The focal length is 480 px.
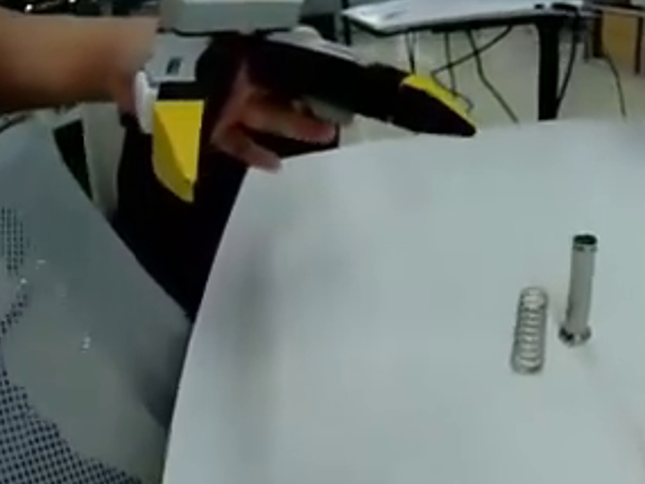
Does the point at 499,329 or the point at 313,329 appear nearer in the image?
the point at 499,329

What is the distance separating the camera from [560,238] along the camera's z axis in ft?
0.979

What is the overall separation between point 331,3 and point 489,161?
522.3 cm

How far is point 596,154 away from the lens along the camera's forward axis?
0.425 m

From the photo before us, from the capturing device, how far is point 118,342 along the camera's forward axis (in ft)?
0.841

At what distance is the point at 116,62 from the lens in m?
0.267

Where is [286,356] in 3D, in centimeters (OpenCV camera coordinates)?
(-2.1, 6.0, 25.6)

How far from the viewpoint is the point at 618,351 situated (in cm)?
19.7

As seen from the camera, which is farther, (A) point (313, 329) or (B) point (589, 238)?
(A) point (313, 329)

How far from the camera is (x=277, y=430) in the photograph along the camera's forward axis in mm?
211

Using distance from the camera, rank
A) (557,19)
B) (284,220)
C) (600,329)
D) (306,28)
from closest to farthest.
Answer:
(600,329), (306,28), (284,220), (557,19)

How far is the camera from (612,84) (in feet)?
11.556

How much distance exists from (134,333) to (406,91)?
0.204 m

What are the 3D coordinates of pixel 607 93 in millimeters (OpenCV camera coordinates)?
(2206, -1302, 3285)

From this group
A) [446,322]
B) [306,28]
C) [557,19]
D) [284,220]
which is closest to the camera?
[446,322]

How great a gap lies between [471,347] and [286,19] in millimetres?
209

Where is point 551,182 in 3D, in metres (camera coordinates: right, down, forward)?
(0.194, -0.056, 0.380)

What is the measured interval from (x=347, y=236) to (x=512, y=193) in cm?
14.2

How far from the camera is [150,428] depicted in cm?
23.9

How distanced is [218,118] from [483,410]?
0.223 m

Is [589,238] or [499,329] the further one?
[499,329]

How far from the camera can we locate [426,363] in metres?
0.226

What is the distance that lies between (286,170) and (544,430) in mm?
407
